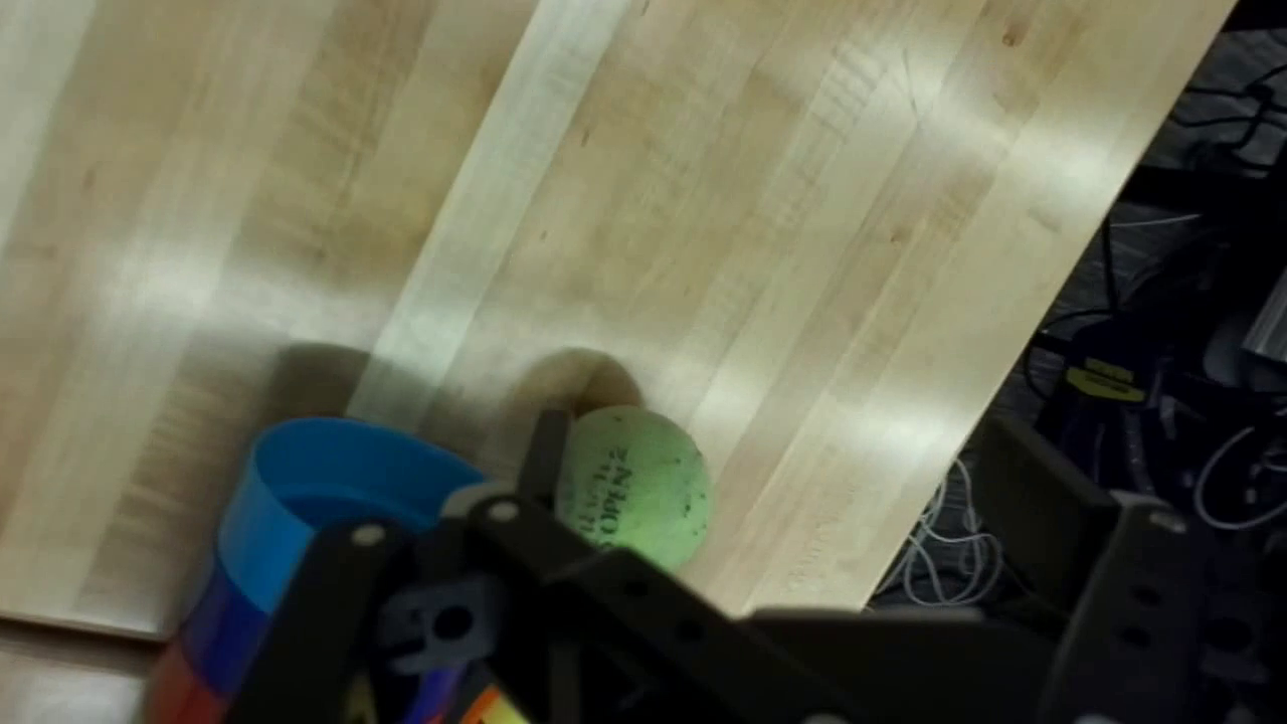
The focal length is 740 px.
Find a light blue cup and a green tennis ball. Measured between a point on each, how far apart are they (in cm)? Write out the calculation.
Light blue cup: at (337, 471), depth ≈ 23.2 cm
Green tennis ball: at (631, 501), depth ≈ 25.1 cm
Offset in the image plane ≈ 9.3 cm
Depth offset = 25.1 - 23.2 = 1.9 cm
Distance = √(offset in the image plane² + depth offset²) = √(9.3² + 1.9²) = 9.5 cm
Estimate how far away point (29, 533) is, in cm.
23.6
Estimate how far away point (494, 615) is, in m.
0.113
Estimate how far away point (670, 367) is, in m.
0.303
